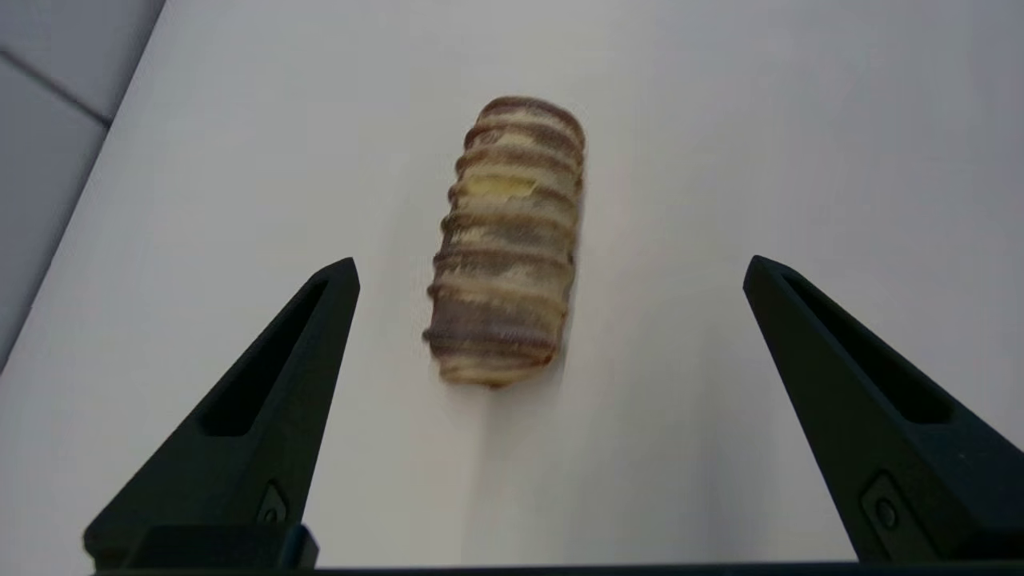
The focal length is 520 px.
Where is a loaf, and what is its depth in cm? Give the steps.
Pixel: (506, 241)
Endpoints: (484, 385), (531, 97)
Apparent size = √((531 - 484)² + (385 - 97)²) = 292 px
Actual size ≈ 14.4 cm
Depth = focal length × actual size / apparent size = 520 × 14.4 / 292 = 25.6 cm
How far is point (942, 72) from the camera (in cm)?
28.9
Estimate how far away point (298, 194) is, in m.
0.314
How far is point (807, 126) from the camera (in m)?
0.289
